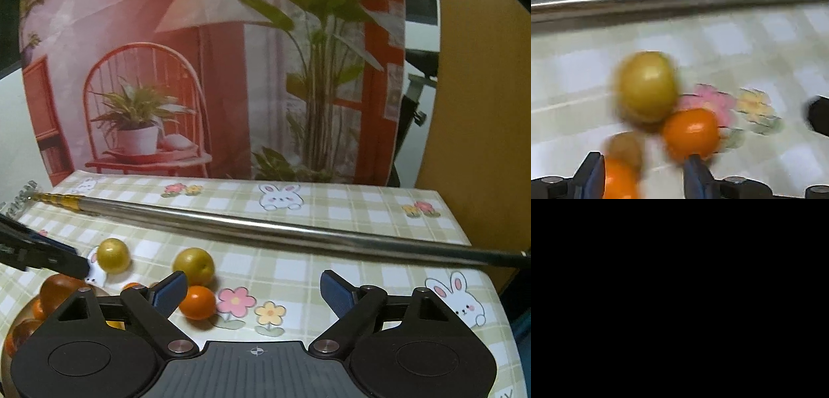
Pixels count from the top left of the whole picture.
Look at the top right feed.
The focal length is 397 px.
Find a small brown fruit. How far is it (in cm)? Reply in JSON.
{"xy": [627, 149], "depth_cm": 22.2}
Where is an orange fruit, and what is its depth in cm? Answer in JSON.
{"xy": [619, 187], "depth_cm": 20.0}
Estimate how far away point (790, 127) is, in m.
0.299
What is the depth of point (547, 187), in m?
0.100
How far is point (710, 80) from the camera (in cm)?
30.5
